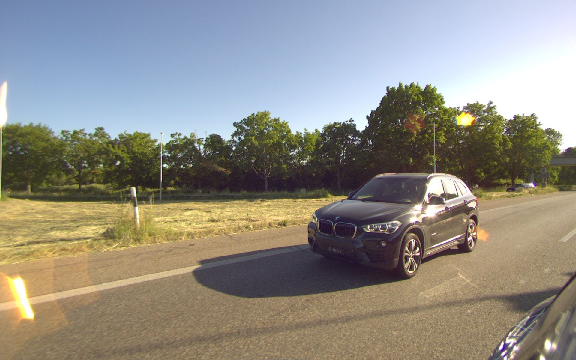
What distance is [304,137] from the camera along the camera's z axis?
5501cm

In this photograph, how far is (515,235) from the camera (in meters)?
7.85

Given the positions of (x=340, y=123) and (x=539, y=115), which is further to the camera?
(x=539, y=115)

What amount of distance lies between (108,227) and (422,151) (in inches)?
1688

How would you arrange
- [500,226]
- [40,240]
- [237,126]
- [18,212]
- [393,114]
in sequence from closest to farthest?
1. [40,240]
2. [500,226]
3. [18,212]
4. [393,114]
5. [237,126]

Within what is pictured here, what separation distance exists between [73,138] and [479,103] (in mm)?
74693

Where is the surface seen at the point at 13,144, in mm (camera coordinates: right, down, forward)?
(-48120, -5564, 52868)

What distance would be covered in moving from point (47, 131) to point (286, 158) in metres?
45.7

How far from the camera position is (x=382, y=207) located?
4.97 meters

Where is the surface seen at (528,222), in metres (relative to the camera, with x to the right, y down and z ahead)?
(8.32, 1.52, 10.16)

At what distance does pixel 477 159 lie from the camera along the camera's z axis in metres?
48.9

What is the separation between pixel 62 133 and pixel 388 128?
5760cm

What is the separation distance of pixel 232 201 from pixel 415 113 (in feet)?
91.3

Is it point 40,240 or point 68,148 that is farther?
point 68,148

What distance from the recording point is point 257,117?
46257mm

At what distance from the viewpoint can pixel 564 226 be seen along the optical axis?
9397mm

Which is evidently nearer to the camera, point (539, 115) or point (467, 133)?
point (467, 133)

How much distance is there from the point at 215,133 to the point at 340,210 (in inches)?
1991

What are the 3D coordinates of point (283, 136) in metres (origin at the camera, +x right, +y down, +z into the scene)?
(-0.10, -6.79, 52.40)

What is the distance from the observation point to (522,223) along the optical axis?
32.5 feet

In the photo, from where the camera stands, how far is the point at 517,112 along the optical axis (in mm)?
51627

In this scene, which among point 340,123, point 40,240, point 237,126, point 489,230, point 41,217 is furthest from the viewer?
point 340,123

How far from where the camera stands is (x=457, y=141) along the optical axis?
52.6 meters
